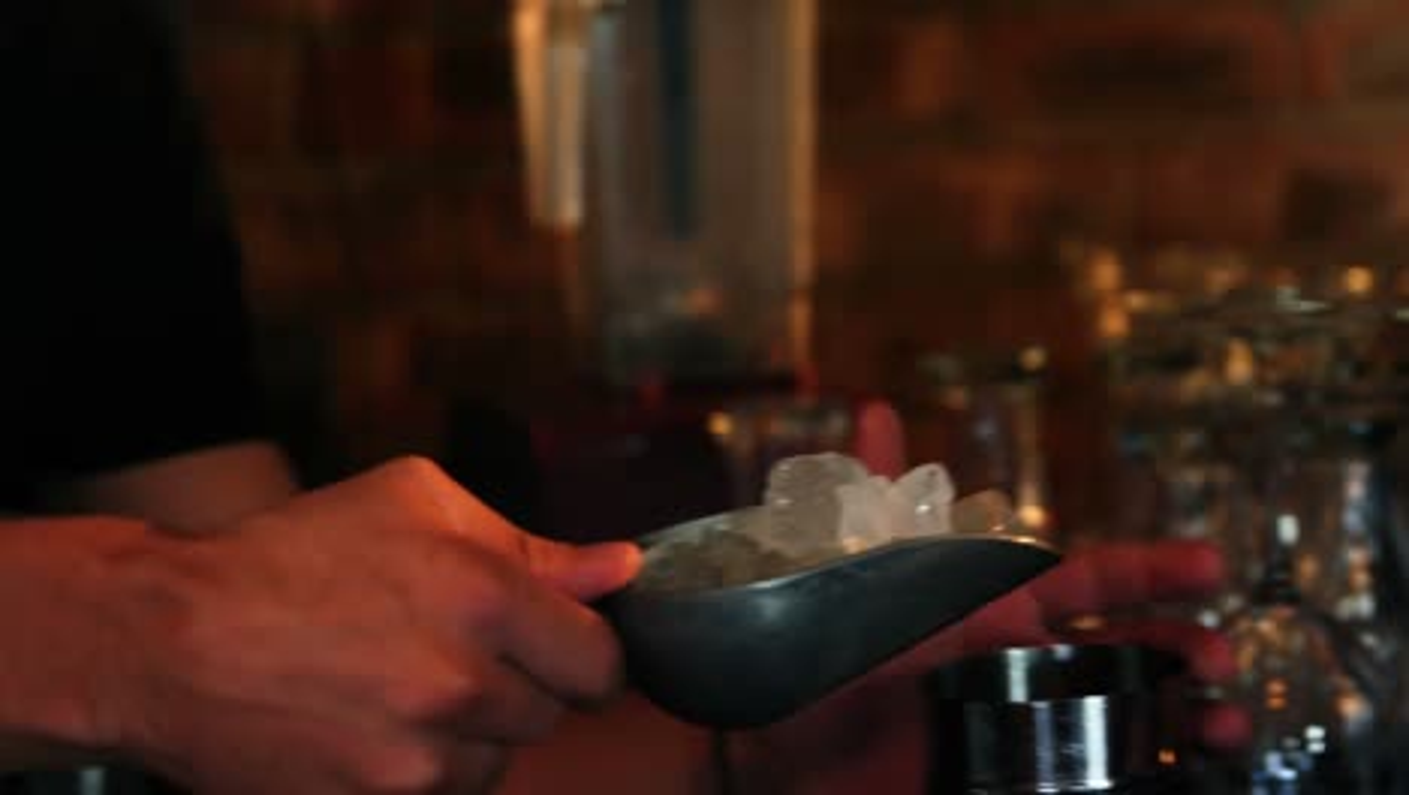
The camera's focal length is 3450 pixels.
Question: Please tell me the depth of the ice cube seen at 808,501 as seen from the camera.
A) 533.4 centimeters
B) 252.6 centimeters
C) 1126.5 centimeters
D) 119.6 centimeters
Answer: D

Question: Distance of the metal ice scoop from the lens?
A) 25.9 centimeters
B) 54.9 centimeters
C) 246.5 centimeters
D) 116.3 centimeters
Answer: D

Question: Hey, how wide's the ice cube seen at 808,501?
A) 2.9 centimeters
B) 1.6 centimeters
Answer: A

